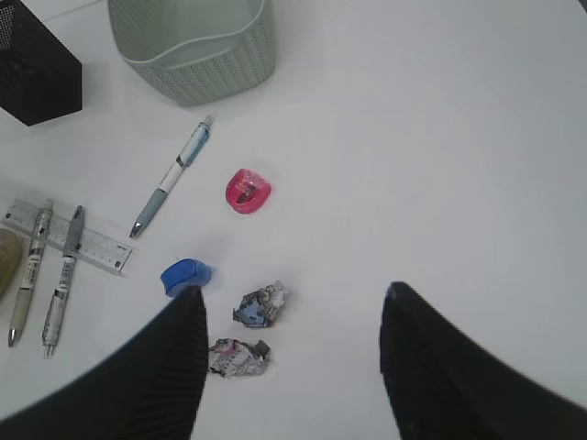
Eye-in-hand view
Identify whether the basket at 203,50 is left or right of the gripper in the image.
left

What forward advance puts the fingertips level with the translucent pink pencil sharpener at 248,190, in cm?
29.7cm.

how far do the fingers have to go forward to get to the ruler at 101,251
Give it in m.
0.298m.

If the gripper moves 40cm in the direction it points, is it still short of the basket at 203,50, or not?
no

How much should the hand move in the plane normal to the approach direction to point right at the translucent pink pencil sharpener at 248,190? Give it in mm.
To line the gripper up with the translucent pink pencil sharpener at 248,190 in its own frame, it should move 35mm left and 93mm down.

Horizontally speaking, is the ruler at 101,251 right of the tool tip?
no

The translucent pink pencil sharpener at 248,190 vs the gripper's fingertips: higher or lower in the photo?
The translucent pink pencil sharpener at 248,190 is higher in the photo.

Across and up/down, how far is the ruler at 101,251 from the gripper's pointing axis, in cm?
The in-plane displacement from the gripper axis to the ruler at 101,251 amounts to 18.5cm left and 15.9cm down.

